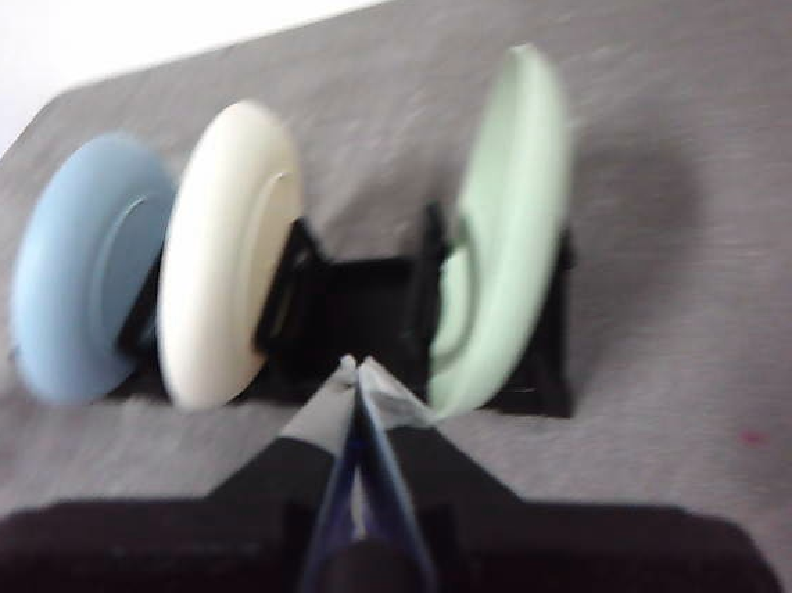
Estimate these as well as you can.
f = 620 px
how far ahead of the gripper tips is the blue plate at pixel x=83, y=261 along its axis
[cm] Digits only. 26.7
Is the blue plate at pixel x=83, y=261 left or right of the gripper, and by how much (cm)? Digits only. Positive means left. 17.5
Along the line the hand is pointing, how far ahead of the fingertips does the rack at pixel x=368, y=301 lie (cm)? Digits only. 32.0
In the approach direction, what's the distance between the fingertips and the cream-white plate at pixel x=225, y=248 (cm)? Digits only. 19.9
Would you say the cream-white plate at pixel x=225, y=248 is left or right of the gripper? left
